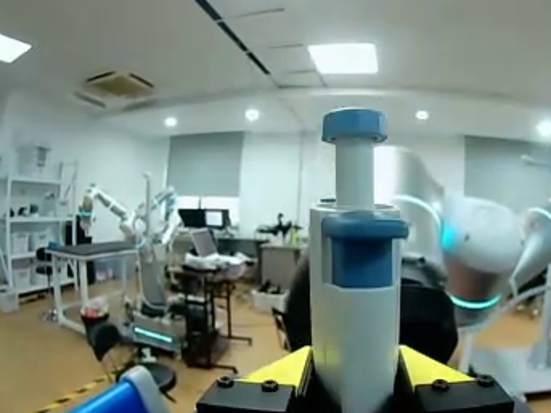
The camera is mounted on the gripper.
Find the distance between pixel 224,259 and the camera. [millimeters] 2453 mm.
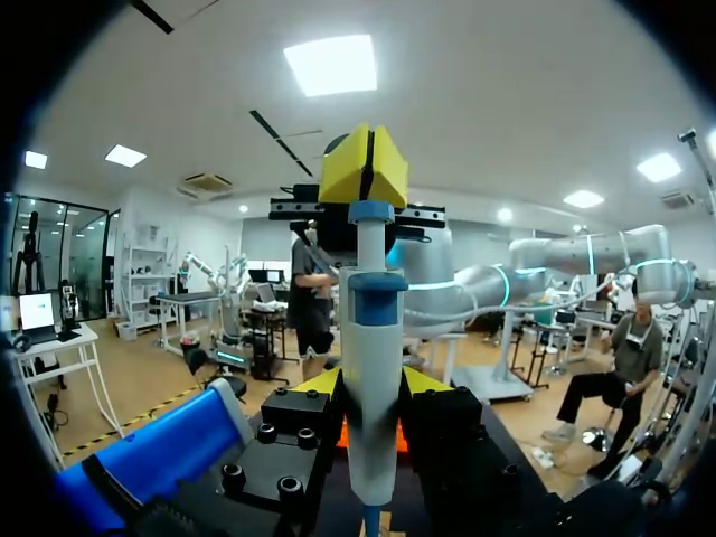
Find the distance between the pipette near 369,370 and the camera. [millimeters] 97 mm.
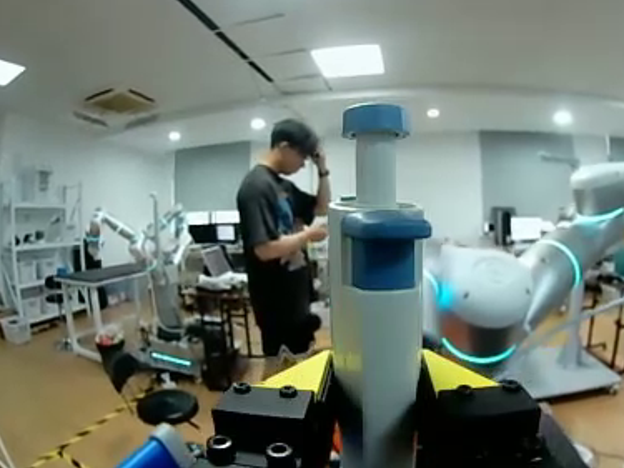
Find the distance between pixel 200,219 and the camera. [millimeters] 5922 mm.
